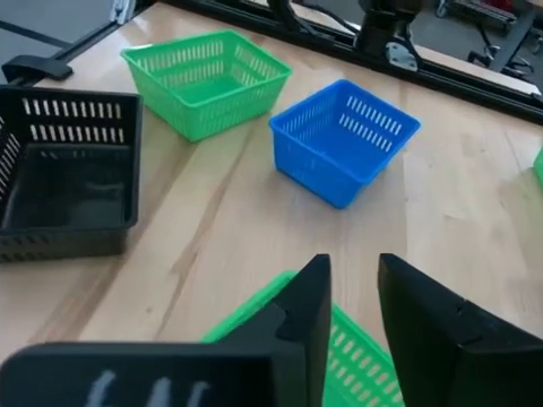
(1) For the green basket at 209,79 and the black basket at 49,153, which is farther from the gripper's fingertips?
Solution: green basket
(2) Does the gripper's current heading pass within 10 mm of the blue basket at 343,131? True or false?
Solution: false
